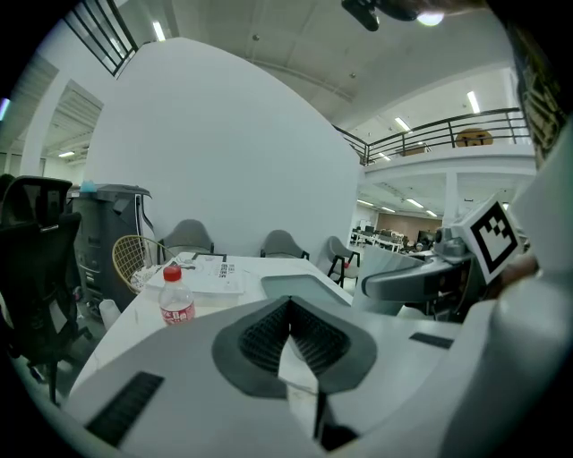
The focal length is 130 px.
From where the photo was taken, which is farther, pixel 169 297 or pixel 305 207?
pixel 305 207

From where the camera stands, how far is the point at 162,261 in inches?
38.66

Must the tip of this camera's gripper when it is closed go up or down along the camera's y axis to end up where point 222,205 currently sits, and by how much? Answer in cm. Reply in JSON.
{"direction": "up", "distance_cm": 30.9}

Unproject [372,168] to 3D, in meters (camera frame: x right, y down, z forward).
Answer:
(2.400, -1.710, 3.234)

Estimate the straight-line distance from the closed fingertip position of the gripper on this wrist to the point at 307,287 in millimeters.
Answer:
419

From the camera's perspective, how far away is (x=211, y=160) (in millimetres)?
1216

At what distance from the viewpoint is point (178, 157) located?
1099 mm

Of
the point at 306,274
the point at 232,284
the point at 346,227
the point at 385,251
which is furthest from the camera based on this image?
the point at 346,227

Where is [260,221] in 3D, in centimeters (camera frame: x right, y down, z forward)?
(-29.3, -9.2, 147.3)

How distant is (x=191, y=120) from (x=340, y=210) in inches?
84.07

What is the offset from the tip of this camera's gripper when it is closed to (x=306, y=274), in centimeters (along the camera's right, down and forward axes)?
(7.8, 14.0, 46.1)

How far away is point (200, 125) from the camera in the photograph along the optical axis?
1100mm

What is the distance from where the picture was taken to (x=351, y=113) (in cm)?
410.3

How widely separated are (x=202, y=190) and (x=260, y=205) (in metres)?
0.632

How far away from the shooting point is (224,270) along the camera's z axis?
0.417m

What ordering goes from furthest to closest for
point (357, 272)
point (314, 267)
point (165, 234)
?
point (357, 272), point (165, 234), point (314, 267)

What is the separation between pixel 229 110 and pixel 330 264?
2328 millimetres

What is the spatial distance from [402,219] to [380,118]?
4.570 metres

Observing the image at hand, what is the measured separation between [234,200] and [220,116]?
0.970 meters

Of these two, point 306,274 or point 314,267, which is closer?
point 306,274

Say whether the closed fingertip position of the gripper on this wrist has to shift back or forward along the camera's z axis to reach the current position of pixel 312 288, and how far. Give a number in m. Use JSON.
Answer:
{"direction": "forward", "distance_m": 0.376}

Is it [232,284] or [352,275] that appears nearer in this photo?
[232,284]

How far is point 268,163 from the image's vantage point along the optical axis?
139.2 centimetres

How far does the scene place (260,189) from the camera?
55.84 inches

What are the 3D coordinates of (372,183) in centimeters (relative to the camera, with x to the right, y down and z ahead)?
(253.5, -135.7, 350.3)

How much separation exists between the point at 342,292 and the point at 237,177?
4.497 feet

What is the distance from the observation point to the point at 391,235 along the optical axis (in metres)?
5.029
